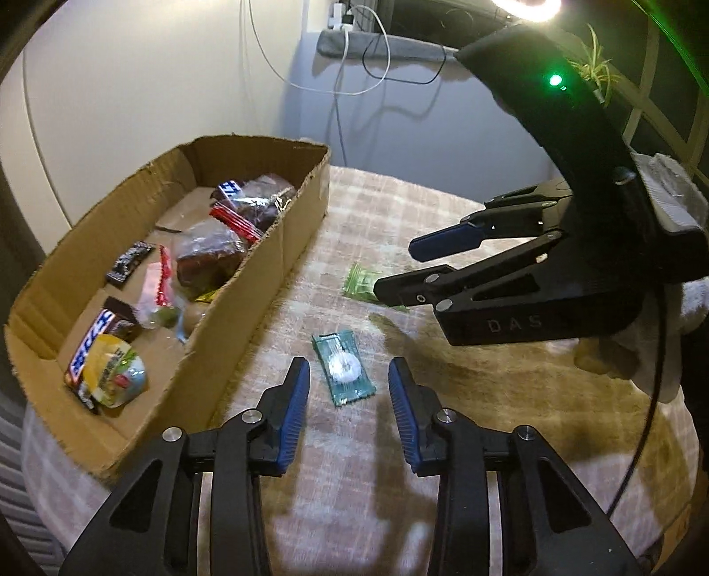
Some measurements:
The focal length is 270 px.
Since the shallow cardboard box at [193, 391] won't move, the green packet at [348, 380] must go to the left in the image to meet it.
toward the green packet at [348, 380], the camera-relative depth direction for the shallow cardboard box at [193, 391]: farther
